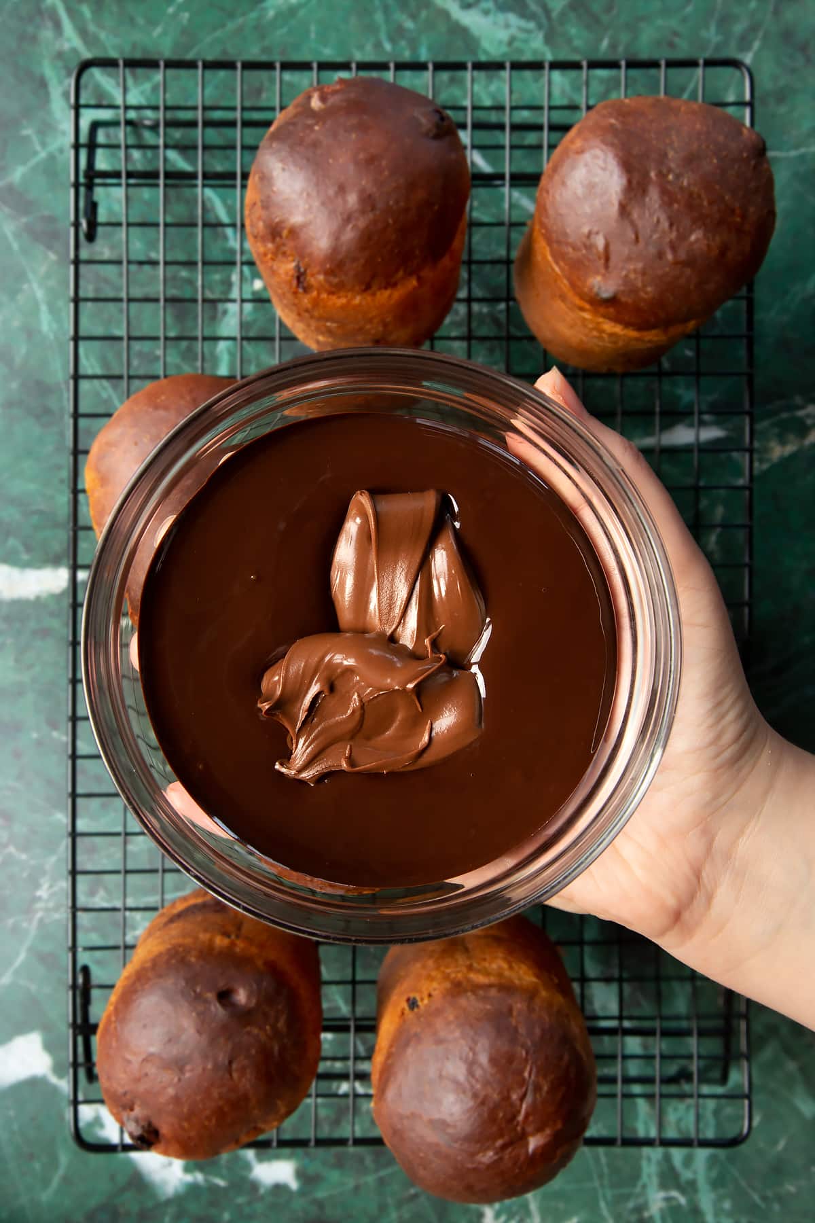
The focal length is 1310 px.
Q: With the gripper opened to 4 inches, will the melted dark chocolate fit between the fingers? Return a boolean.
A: False
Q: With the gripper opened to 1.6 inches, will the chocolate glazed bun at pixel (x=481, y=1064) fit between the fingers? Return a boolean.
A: False
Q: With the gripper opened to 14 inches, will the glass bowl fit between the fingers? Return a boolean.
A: True
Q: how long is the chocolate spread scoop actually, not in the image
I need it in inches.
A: 3.5
